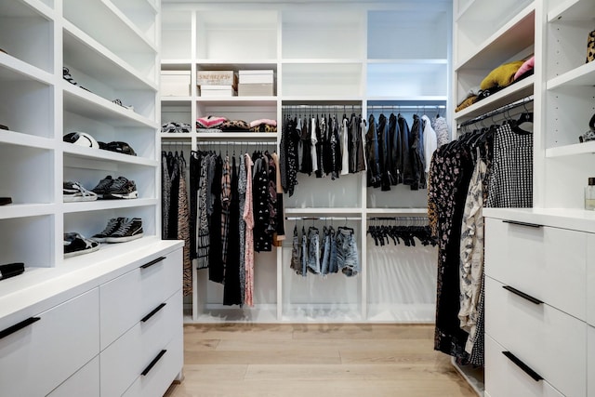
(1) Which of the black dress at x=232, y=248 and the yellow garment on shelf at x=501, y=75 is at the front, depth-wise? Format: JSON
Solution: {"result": "yellow garment on shelf"}
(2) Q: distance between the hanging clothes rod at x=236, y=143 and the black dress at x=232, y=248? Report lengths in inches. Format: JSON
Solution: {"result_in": 36.2}
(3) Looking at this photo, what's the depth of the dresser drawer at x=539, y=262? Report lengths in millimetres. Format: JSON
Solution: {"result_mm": 1416}
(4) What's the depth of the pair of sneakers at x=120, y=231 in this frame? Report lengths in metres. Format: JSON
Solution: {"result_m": 1.947}
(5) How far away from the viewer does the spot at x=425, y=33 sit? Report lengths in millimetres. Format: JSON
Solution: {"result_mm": 3087}
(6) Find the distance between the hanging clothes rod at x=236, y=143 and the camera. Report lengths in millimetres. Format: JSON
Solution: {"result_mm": 2977}
